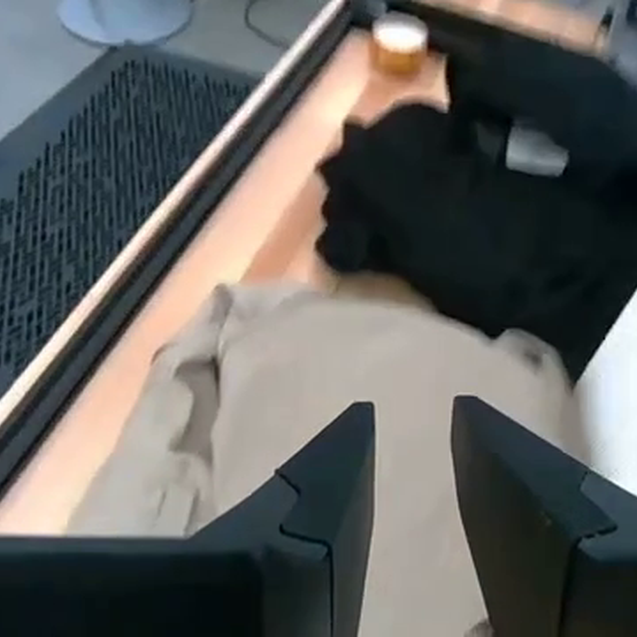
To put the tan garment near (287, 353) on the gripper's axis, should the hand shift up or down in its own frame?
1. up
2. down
2.
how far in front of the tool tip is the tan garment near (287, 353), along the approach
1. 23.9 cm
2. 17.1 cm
1.
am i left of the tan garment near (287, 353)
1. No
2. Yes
1.
